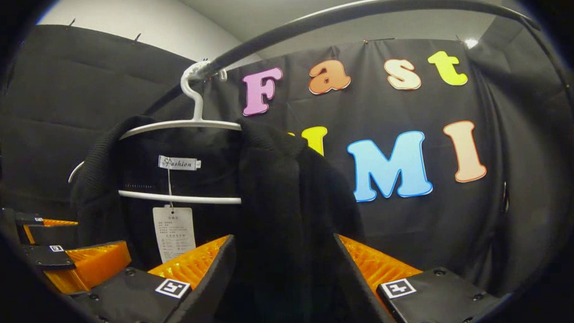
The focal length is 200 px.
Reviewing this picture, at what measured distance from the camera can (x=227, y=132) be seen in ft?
0.760

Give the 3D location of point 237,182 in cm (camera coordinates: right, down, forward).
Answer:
(-5.6, 2.8, 22.2)

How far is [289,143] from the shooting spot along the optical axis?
0.222 meters

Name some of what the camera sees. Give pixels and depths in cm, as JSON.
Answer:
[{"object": "rail", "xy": [358, 10], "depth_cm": 11.7}]

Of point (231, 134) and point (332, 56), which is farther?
point (332, 56)

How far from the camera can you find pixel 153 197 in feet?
0.585

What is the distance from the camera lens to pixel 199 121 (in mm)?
210

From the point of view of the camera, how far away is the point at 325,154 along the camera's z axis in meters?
0.861

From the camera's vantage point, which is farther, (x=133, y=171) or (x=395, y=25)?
(x=395, y=25)

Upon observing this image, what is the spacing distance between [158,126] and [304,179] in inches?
7.51

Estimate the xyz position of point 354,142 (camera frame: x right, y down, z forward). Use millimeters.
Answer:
(291, -91, 820)

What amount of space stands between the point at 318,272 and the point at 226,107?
3.833 ft

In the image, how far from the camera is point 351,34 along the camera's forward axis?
6.775 ft

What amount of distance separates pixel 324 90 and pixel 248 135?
87.5 centimetres

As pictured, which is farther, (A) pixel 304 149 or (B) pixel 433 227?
(B) pixel 433 227

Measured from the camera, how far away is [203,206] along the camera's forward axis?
206 mm

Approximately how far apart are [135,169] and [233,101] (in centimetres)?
108.3

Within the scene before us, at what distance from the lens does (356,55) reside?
94.4 cm
